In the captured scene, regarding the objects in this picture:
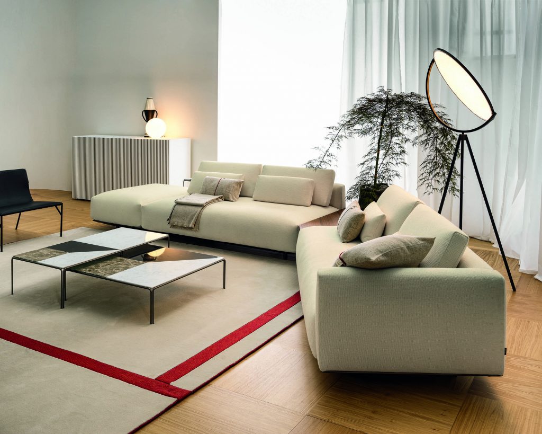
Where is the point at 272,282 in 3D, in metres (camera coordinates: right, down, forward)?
(0.01, 0.50, 3.95)

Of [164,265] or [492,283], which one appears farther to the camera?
[164,265]

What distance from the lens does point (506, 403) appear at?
7.62 ft

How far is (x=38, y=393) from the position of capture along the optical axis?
2281mm

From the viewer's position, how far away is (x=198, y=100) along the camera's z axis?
23.3 feet

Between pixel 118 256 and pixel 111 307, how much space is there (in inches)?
20.2

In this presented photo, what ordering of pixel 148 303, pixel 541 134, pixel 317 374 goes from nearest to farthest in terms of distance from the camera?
pixel 317 374, pixel 148 303, pixel 541 134

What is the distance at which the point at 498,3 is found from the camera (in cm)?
522

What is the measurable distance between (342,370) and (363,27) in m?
4.61

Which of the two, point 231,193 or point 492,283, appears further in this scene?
point 231,193

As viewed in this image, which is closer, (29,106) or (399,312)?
(399,312)

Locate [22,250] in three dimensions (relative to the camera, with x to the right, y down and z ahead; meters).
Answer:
(-2.21, 0.30, 4.61)

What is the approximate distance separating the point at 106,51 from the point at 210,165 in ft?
10.5

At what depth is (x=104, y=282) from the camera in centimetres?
388

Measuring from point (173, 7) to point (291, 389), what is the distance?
20.1 ft

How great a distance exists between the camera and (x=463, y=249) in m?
2.46

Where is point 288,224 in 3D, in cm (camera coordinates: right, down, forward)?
(15, 7, 445)

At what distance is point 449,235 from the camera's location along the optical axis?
246 centimetres

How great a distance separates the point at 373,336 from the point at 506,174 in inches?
138

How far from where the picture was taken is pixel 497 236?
3.95 metres

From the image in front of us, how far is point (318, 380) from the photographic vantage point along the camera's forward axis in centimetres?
249

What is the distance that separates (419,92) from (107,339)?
432 cm

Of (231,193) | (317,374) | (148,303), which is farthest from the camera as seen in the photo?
(231,193)
